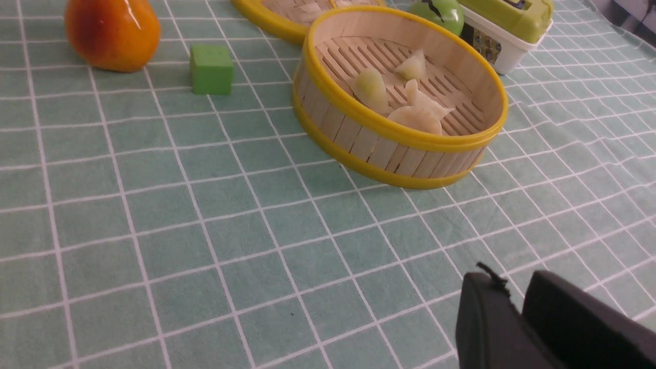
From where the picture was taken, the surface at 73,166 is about 36.0 cm away.
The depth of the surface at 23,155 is 35.2 cm.
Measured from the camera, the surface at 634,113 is 77.8 cm away.
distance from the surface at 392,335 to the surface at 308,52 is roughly 26.7 cm
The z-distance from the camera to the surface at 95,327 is 28.7 cm.
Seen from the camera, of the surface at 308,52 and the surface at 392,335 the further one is the surface at 308,52.
